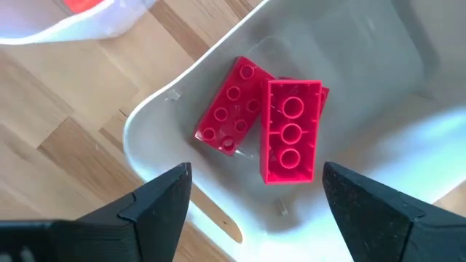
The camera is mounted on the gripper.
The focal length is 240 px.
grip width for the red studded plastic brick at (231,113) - 3.1 cm
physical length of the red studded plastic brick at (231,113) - 6.2 cm
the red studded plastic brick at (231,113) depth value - 16.1 cm
